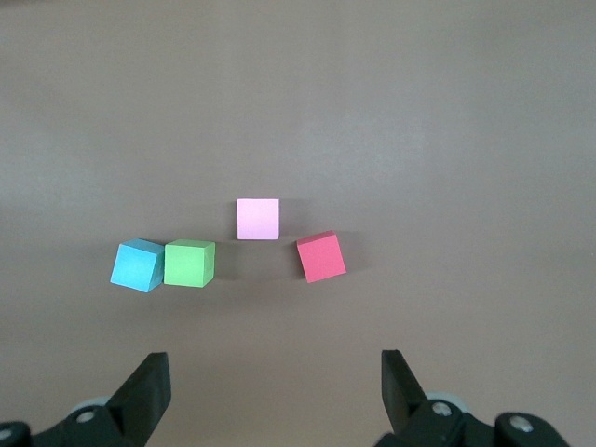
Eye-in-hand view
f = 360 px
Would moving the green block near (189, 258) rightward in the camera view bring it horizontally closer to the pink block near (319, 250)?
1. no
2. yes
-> 2.
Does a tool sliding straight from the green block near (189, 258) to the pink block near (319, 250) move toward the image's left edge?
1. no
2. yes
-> 1.
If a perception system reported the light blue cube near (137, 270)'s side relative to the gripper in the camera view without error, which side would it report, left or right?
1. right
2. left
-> 2.
